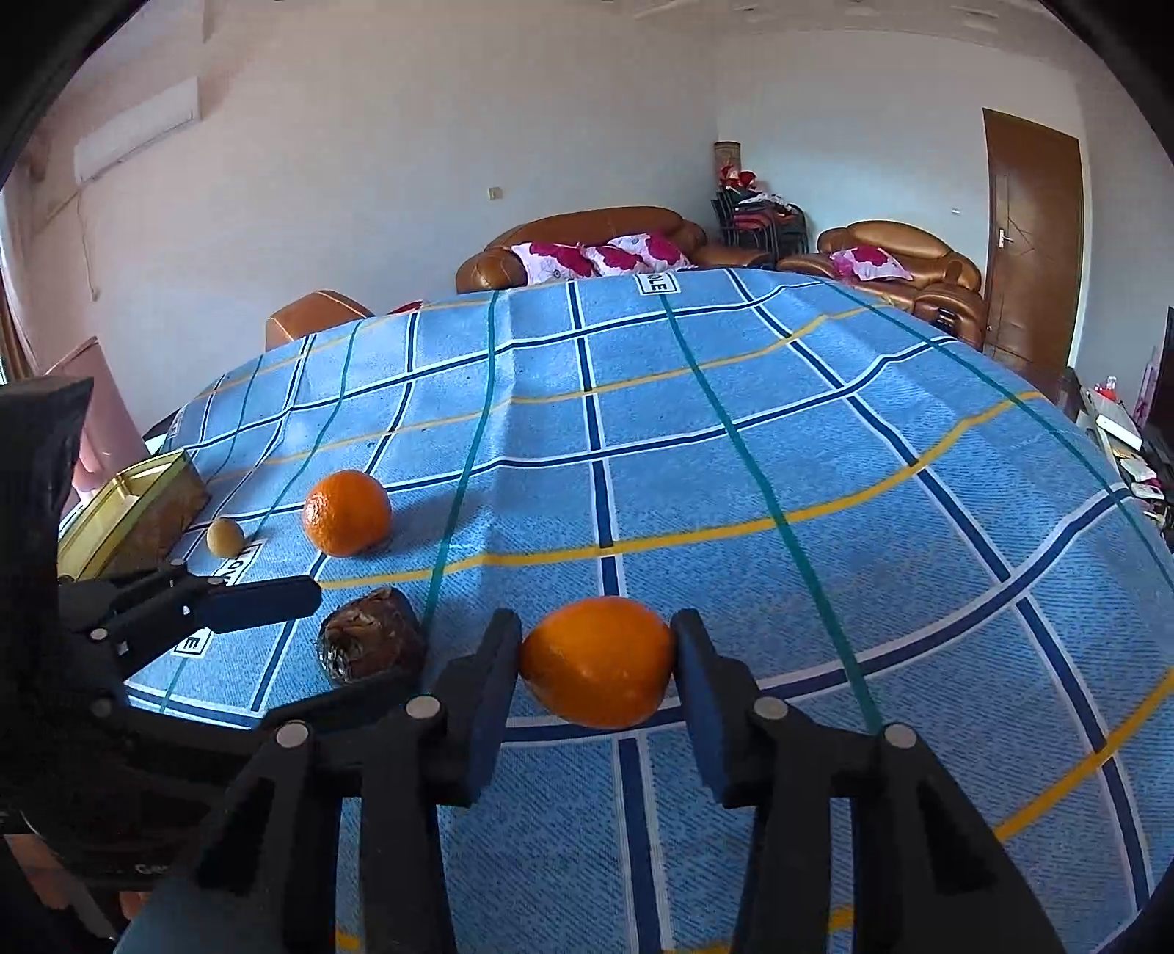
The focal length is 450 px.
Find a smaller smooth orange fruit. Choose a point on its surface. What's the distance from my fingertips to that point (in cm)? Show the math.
Where the fingertips would meet: at (596, 629), depth ~ 12.9 cm
Smaller smooth orange fruit: at (599, 661), depth ~ 9.9 cm
Ahead = object depth - fingertip depth = 9.9 - 12.9 = -3.0 cm
Right of the fingertips ~ 0.0 cm
Down from the fingertips ~ -0.1 cm
Total distance = sqrt(ahead**2 + right**2 + down**2) = sqrt((-3.0)**2 + 0.0**2 + (-0.1)**2) = 3.0 cm
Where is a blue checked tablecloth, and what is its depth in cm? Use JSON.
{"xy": [734, 470], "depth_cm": 22.1}
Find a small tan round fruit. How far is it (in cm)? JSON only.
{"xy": [224, 536], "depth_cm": 21.7}
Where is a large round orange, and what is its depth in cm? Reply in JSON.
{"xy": [347, 512], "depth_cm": 18.9}
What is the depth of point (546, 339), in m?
0.362
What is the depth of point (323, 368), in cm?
39.1
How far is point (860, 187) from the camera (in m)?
2.534
